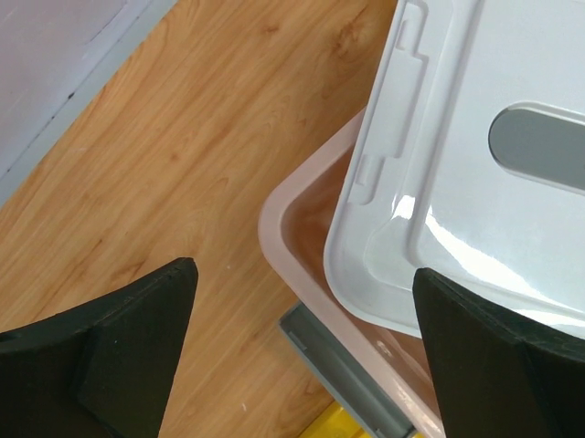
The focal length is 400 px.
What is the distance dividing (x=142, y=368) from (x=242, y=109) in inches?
11.72

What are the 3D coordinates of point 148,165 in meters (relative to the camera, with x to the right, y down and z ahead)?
(-0.133, -0.049, 0.369)

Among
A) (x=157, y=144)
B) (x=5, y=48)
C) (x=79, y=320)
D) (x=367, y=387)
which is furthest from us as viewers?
(x=157, y=144)

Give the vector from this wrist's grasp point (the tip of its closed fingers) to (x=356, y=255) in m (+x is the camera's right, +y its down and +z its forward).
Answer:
(0.028, -0.002, 0.045)

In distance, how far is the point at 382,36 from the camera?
0.362 metres

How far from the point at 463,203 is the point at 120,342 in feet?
0.545

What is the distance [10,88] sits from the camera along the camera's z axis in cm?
33.0

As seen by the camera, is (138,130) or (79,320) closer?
(79,320)

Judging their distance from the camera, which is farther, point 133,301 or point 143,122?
point 143,122

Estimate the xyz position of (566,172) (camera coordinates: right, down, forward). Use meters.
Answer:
(0.137, -0.023, 0.191)

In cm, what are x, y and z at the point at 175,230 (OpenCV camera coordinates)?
(-10.6, 1.1, 36.4)

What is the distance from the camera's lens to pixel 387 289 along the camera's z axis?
0.193 m

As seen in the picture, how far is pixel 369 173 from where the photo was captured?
19.9 cm

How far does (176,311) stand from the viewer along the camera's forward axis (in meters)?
0.131

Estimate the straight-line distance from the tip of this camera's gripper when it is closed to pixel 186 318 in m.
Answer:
0.045

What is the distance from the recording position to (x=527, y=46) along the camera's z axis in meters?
0.198

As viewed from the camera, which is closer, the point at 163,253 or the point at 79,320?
the point at 79,320

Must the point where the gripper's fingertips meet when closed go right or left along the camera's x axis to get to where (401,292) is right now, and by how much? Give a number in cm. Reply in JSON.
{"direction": "right", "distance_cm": 5.0}

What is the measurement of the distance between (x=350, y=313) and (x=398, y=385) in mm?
44

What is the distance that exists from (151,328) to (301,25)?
0.337 metres

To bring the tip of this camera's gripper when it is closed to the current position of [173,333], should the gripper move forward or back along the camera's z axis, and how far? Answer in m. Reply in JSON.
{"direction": "back", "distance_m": 0.021}

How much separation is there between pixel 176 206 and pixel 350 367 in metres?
0.221

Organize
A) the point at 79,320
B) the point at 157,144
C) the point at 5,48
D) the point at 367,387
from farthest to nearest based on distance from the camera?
1. the point at 157,144
2. the point at 5,48
3. the point at 367,387
4. the point at 79,320

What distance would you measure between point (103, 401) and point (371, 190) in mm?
149

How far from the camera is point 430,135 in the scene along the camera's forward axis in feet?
0.651

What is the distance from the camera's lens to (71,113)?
378 millimetres

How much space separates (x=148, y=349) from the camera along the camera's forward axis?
108 millimetres
